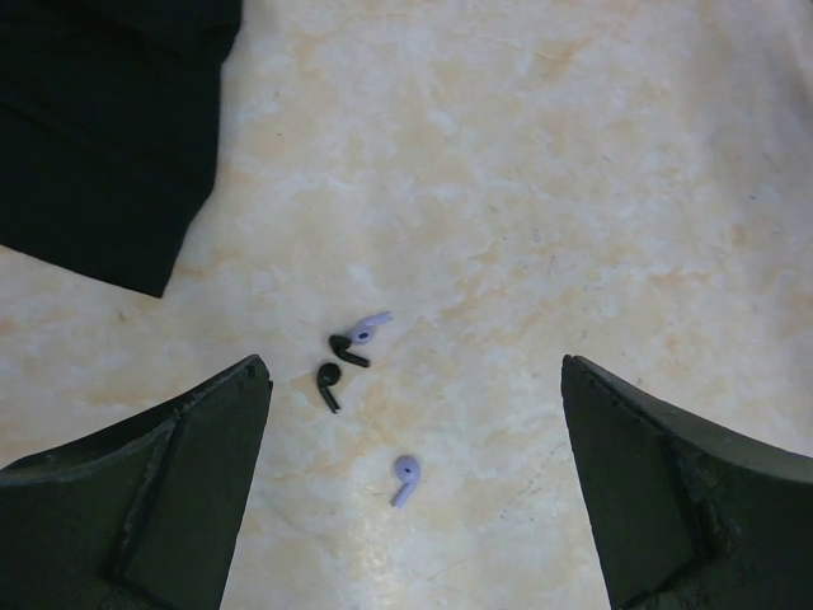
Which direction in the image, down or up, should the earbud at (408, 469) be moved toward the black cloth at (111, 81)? up
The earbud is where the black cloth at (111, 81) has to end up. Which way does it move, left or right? right
